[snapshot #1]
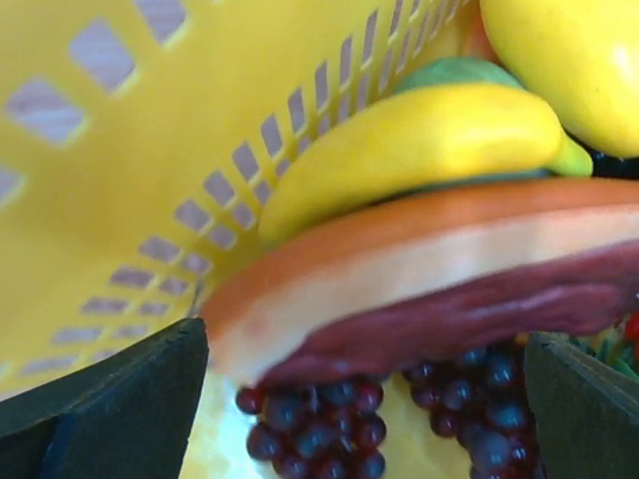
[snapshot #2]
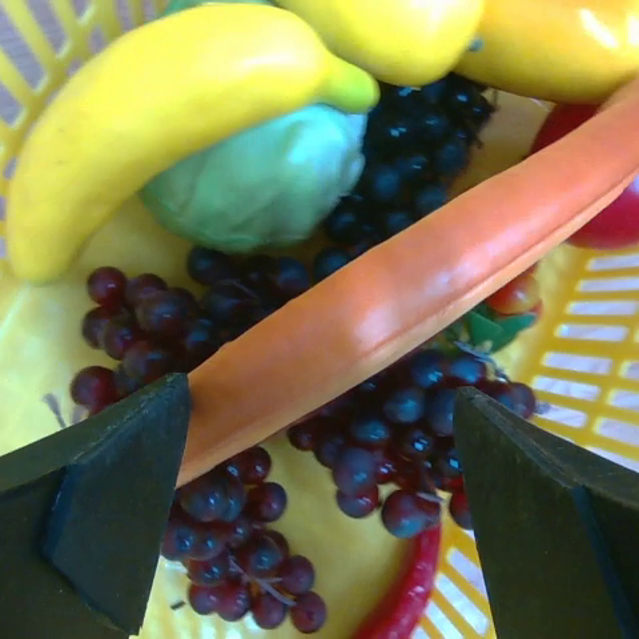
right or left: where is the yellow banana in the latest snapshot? left
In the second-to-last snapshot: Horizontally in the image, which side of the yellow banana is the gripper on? left
